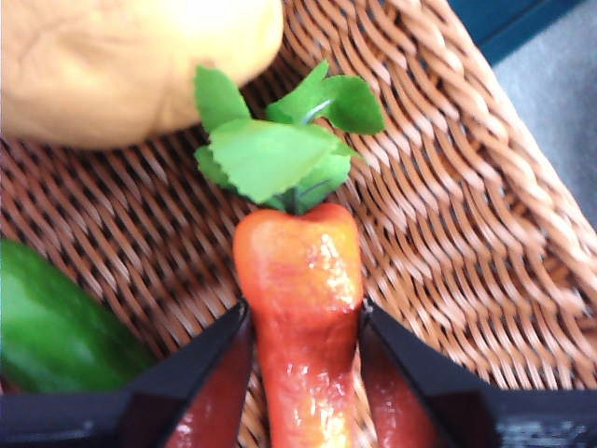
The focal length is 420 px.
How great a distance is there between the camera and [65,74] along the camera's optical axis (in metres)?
0.103

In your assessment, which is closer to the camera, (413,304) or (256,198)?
(256,198)

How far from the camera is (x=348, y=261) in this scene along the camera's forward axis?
0.113 m

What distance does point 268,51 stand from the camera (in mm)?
127

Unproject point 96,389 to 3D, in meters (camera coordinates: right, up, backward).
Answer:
(-0.059, -0.047, -0.121)

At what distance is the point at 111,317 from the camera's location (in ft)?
0.440

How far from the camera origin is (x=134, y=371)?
0.415 ft

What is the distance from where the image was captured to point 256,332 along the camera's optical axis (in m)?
0.119

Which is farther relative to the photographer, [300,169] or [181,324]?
[181,324]

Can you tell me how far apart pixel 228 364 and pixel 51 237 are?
0.292 ft

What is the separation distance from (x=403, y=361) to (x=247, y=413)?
0.083 meters

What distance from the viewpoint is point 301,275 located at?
109 millimetres

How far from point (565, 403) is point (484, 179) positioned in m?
0.081

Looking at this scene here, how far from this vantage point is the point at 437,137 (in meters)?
0.128

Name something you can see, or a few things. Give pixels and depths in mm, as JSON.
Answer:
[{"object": "basket", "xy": [484, 233], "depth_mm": 133}, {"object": "carrot", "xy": [299, 307], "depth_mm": 110}]

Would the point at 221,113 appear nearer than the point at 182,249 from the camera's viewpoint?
Yes

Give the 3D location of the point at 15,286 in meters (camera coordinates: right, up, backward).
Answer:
(-0.082, -0.017, -0.120)

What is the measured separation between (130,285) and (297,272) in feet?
0.249
